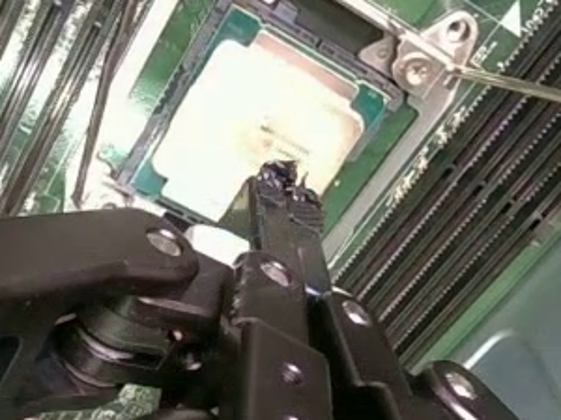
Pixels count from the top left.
From the viewpoint of this photo, the point at x=21, y=314 is 9cm away.
From where the picture was taken, the point at x=204, y=45 is about 18cm away.
Between the point at x=548, y=210 and the point at x=548, y=305, the distance is 3cm.
As far as I can tell, the point at x=548, y=210 is 20cm from the camera.
The point at x=326, y=280 sits 14cm from the camera.
